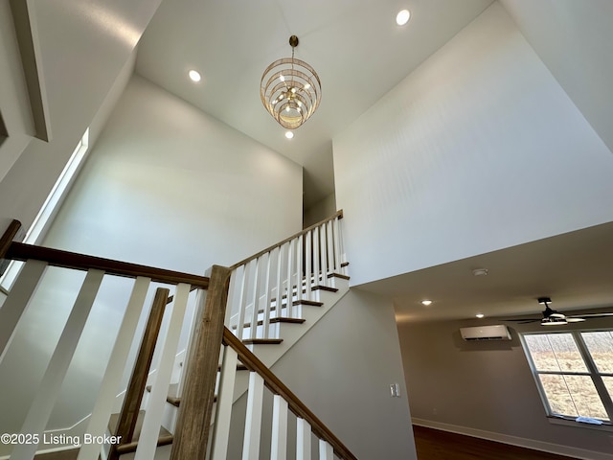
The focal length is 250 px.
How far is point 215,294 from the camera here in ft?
3.40

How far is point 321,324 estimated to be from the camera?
8.73 ft

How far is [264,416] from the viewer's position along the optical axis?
1.99 m

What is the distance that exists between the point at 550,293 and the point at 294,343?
3673 millimetres

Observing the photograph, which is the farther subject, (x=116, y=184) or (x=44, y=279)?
(x=116, y=184)

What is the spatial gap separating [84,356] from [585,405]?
7.93 meters

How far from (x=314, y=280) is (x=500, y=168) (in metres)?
2.25

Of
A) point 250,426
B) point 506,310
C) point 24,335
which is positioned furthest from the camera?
point 506,310

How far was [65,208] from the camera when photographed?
2.56 metres

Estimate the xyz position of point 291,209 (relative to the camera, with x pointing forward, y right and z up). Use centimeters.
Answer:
(473, -29, 40)

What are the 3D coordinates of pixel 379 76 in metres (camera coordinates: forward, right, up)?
(3.64, 1.09, 2.28)

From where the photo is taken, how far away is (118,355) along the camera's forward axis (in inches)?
30.9

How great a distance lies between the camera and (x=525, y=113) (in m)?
2.24

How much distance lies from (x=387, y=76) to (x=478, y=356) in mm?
6403

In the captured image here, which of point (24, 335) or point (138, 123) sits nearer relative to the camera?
point (24, 335)

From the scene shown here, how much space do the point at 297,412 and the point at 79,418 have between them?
84.3 inches

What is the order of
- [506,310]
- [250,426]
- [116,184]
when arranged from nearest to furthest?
[250,426], [116,184], [506,310]

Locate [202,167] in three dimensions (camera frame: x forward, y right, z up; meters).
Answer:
(3.76, -1.59, 0.96)

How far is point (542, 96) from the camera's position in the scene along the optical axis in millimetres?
2162

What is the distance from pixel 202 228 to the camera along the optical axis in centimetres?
345

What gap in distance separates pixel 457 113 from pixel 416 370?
22.1ft

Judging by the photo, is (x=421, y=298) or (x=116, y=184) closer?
(x=116, y=184)

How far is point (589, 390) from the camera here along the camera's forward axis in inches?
181
